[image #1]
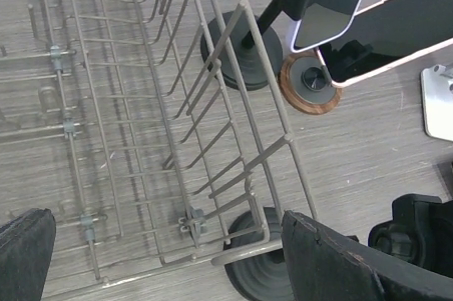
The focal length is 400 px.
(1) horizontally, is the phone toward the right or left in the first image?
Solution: Right.
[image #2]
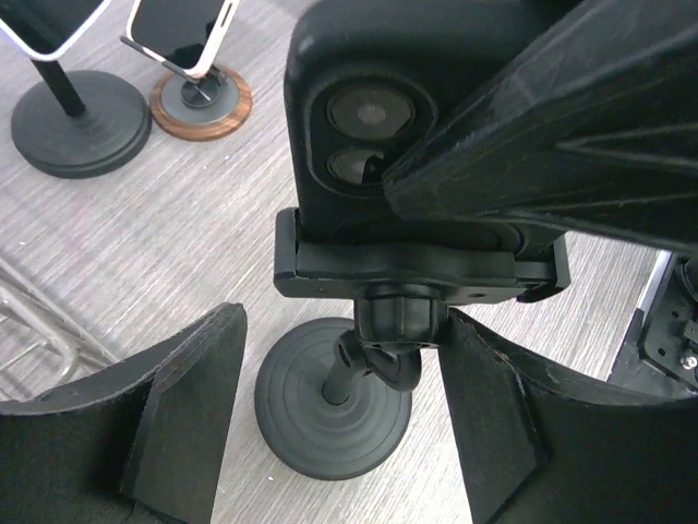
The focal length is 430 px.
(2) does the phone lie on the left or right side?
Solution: Left.
